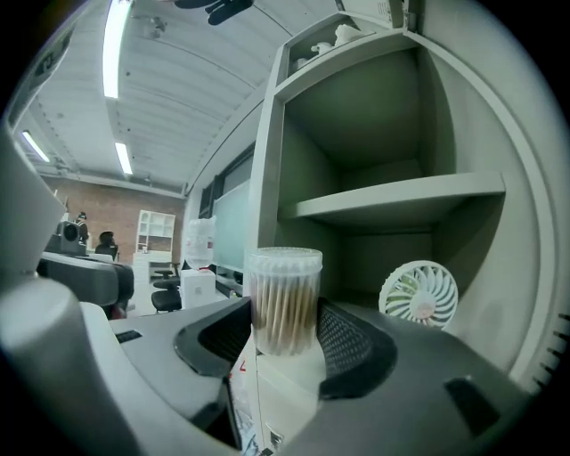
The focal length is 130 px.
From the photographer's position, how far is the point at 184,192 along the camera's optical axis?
322.5 cm

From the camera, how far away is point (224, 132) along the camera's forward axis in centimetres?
170.2

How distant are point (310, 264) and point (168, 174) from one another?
413.4 centimetres

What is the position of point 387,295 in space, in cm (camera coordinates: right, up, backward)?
(7.2, -4.6, -7.6)

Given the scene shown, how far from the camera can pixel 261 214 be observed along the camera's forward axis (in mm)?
158

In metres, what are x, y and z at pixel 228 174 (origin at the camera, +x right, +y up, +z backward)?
(-1.150, 1.121, -2.476)

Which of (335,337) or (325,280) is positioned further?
(325,280)

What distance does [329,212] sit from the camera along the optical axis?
16.2 centimetres

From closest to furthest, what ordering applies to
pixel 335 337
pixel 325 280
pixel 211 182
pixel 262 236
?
pixel 335 337
pixel 262 236
pixel 325 280
pixel 211 182

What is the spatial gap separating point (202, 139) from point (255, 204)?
269.9 cm

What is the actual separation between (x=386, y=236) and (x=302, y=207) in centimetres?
37.0

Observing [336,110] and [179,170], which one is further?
[179,170]

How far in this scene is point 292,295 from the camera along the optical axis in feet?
0.250

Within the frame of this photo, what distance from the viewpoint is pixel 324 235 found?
34.7 centimetres

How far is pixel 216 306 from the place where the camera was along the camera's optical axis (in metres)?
0.071

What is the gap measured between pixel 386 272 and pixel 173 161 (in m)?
3.718

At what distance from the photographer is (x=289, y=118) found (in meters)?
0.254
